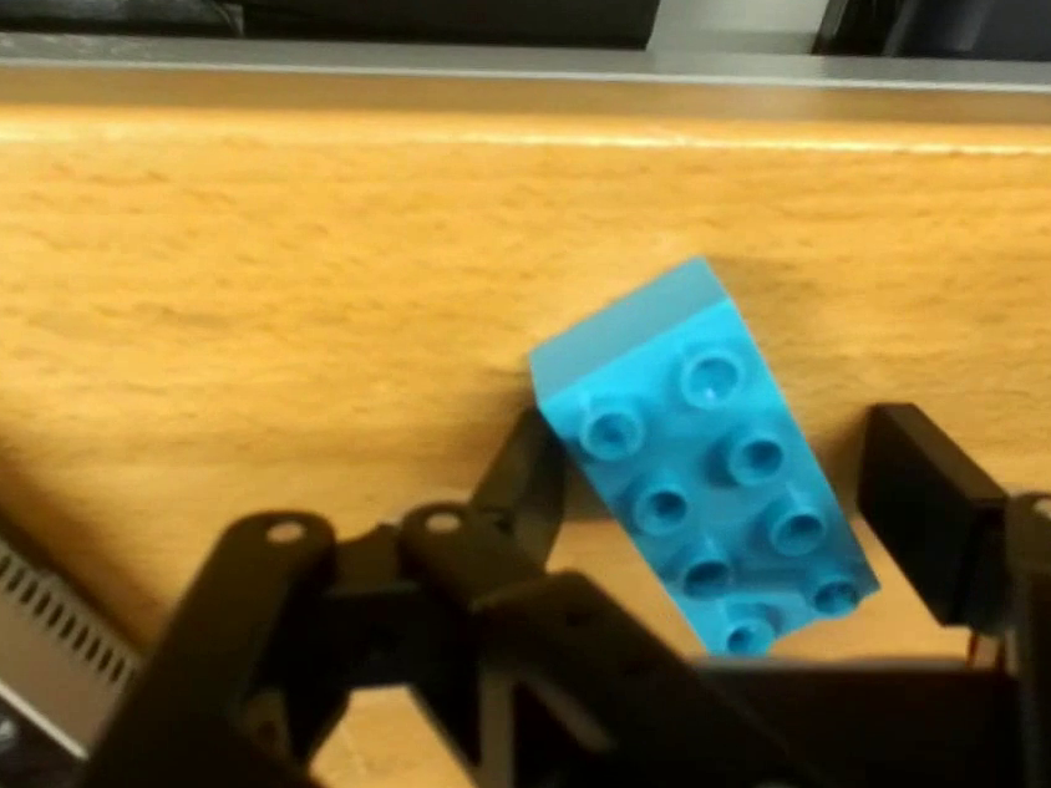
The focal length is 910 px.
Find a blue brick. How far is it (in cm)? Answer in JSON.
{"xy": [660, 401], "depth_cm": 14.6}
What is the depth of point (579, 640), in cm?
9.0
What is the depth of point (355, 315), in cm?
15.4
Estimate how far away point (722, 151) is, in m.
0.143
